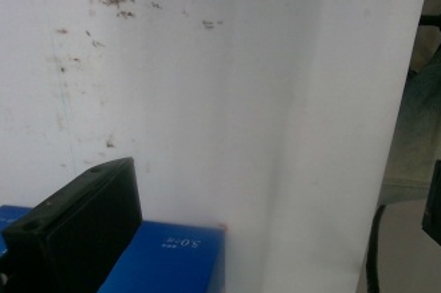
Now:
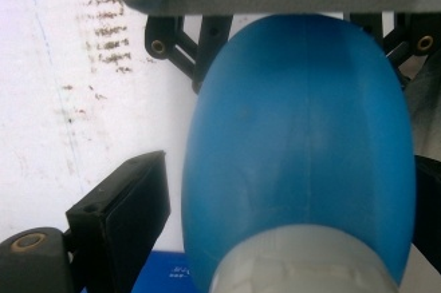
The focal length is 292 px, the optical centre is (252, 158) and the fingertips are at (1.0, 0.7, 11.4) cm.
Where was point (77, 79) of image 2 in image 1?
[72, 22]
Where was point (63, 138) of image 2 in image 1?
[54, 89]
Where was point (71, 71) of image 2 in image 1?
[67, 12]
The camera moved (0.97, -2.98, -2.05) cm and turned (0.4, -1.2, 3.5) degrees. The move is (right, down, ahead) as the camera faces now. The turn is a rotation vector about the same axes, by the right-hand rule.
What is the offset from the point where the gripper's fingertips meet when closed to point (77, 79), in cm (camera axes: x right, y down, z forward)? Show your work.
Match in image 1: (72, 22)
Lens distortion: small
With the camera's turn undone = (72, 22) rotated by (-0.4, 1.2, -3.5) degrees = (73, 37)
Parallax in y = 37 - 79 = -42 px
Pixels from centre = 37 - 158 = -121 px
Depth = (focal length · move down - pixels from centre · move ahead) / parallax = (292 · (-2.98) - (-121) · (-2.05)) / (-42) = (-870.16 - 248.05) / (-42) = -1118.21 / (-42) = 26.6 cm
Right of the camera ≈ -16.1 cm
Down from the camera ≈ -7.3 cm
From the fingertips = (right, down, depth) - fingertips = (-16.1, -7.3, 26.6) - (1.0, 0.7, 11.4) = (-17.1, -8.0, 15.2) cm
Is that point where the fingertips would close? no
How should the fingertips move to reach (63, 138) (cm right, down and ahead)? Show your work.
Match in image 1: (54, 89)
Lens distortion: small
With the camera's turn undone = (54, 89) rotated by (-0.4, 1.2, -3.5) degrees = (59, 104)
Parallax in y = 104 - 138 = -34 px
Pixels from centre = 104 - 158 = -54 px
Depth = (focal length · move down - pixels from centre · move ahead) / parallax = (292 · (-2.98) - (-54) · (-2.05)) / (-34) = (-870.16 - 110.7) / (-34) = -980.86 / (-34) = 28.8 cm
Right of the camera ≈ -18.8 cm
Down from the camera ≈ -2.0 cm
From the fingertips = (right, down, depth) - fingertips = (-18.8, -2.0, 28.8) - (1.0, 0.7, 11.4) = (-19.8, -2.7, 17.4) cm
Is that point where the fingertips would close? no
